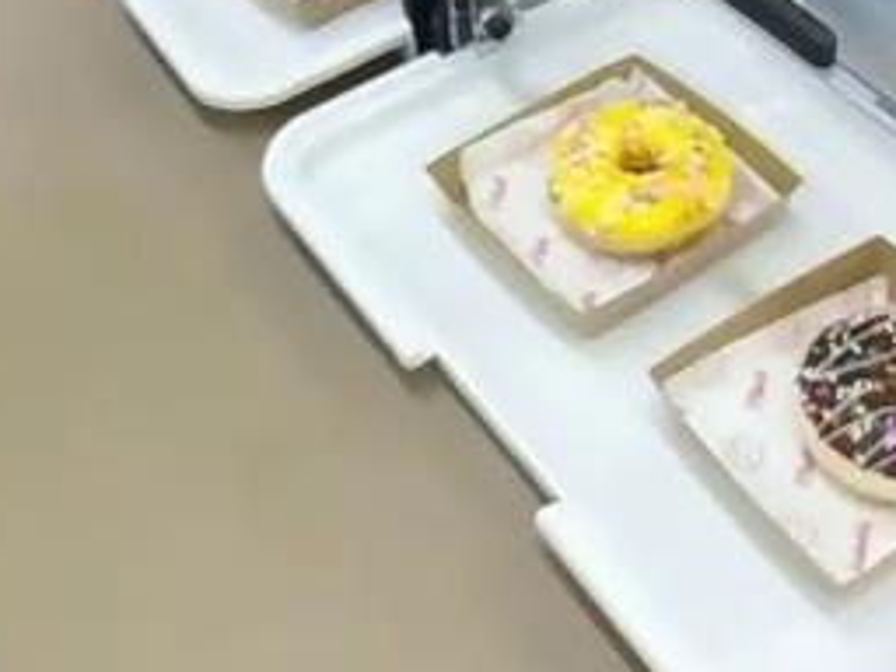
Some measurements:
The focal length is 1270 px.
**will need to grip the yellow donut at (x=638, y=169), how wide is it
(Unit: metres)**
0.089 metres

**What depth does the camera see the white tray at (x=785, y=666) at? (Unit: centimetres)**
48.7 centimetres

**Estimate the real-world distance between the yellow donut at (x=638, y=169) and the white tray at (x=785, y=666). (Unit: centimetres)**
27.6 centimetres

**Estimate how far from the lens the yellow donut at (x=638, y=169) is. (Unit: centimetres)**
64.7 centimetres

